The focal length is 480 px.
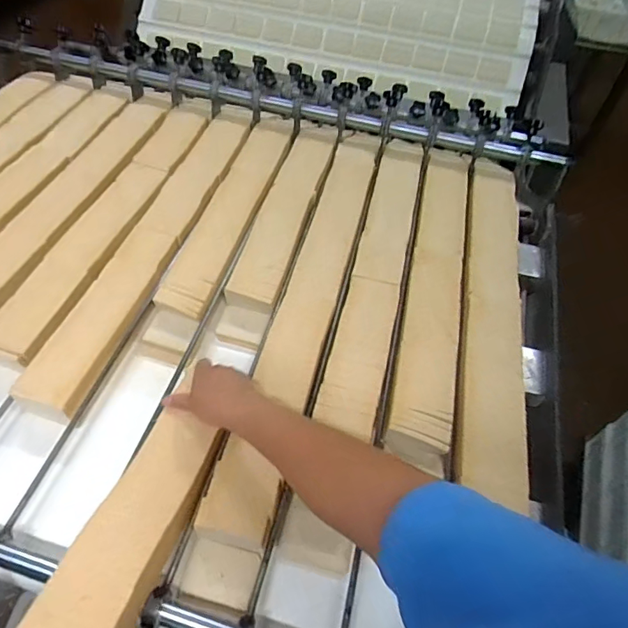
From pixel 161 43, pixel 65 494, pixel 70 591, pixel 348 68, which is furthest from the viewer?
pixel 348 68

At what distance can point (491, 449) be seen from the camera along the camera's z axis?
0.561 metres

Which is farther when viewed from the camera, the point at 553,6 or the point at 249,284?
the point at 553,6

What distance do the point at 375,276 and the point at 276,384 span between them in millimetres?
245

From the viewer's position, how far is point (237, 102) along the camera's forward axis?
1.021 meters

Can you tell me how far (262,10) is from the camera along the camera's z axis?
135.5 centimetres

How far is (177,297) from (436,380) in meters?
0.389

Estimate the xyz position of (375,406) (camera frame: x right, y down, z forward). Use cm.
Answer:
(7.8, 11.7, 60.8)

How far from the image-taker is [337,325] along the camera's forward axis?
68.4 centimetres

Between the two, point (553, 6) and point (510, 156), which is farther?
point (553, 6)

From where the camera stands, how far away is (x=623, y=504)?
1326mm

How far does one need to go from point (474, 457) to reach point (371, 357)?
17.9cm

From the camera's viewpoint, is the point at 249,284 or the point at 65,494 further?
the point at 249,284

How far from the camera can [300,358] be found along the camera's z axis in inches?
25.06

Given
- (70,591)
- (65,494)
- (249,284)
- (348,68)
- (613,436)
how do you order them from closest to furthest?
(70,591) < (65,494) < (249,284) < (348,68) < (613,436)

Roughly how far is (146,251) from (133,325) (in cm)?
13.4

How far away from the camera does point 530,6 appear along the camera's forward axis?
4.223ft

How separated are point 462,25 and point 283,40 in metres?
0.490

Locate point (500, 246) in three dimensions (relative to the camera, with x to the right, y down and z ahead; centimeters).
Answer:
(30.5, -11.0, 78.3)

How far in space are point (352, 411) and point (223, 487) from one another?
178 millimetres

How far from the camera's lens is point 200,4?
4.523ft

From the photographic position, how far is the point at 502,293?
27.97 inches

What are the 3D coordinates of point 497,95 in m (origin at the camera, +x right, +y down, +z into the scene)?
(0.472, -0.563, 1.229)
